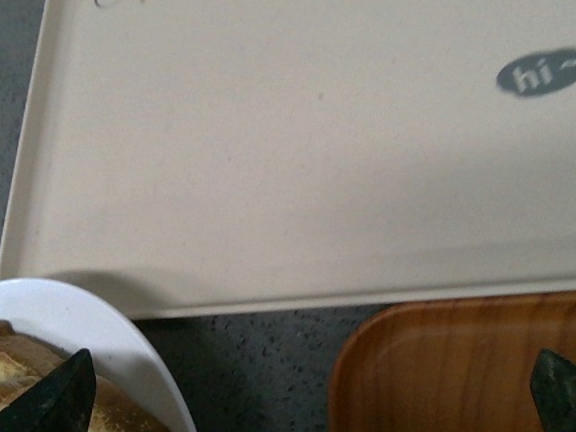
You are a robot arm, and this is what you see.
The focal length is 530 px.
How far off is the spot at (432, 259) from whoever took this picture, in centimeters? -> 19.4 cm
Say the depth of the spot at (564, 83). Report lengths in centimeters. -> 19.7 cm
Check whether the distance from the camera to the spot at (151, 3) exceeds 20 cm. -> yes
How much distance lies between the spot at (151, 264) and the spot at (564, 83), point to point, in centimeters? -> 18.4 cm
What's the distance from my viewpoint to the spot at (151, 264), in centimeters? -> 24.5 cm
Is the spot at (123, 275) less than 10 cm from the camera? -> no
